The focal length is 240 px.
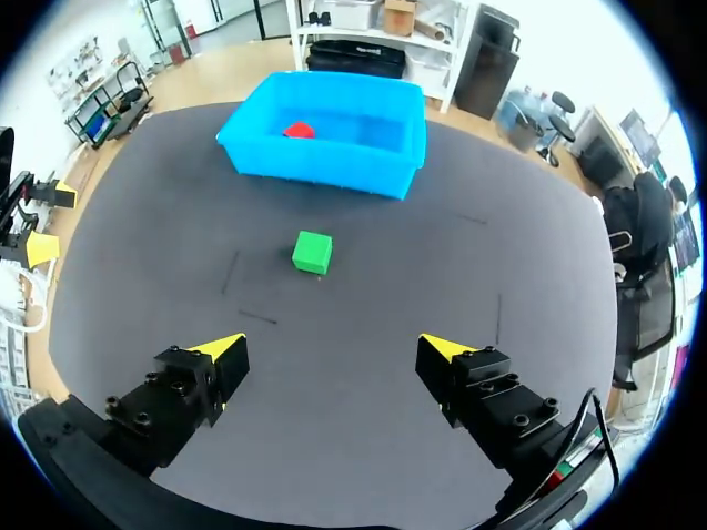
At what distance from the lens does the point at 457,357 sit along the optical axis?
7.9 centimetres

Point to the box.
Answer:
(321, 165)

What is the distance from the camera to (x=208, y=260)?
23.1 centimetres

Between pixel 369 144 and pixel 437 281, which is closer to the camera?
pixel 437 281

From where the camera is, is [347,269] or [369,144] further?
[369,144]

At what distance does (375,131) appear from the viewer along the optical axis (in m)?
0.301

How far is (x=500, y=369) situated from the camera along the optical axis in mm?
69

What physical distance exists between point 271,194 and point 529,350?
1.216 feet

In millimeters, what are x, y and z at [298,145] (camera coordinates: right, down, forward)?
(-53, -116, 204)

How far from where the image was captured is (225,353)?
0.078m

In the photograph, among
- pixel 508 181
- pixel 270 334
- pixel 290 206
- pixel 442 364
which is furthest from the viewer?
pixel 508 181

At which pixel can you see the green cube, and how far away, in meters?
(311, 252), 0.211 meters

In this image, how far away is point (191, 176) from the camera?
10.50 inches

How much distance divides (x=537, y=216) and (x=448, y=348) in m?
0.322

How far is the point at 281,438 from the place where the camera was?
0.178 metres

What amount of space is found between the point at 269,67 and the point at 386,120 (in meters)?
2.271

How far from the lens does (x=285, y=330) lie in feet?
0.704

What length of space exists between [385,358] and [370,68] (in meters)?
1.787

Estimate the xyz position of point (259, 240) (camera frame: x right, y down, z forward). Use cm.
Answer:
(-10.3, -2.7, 24.3)
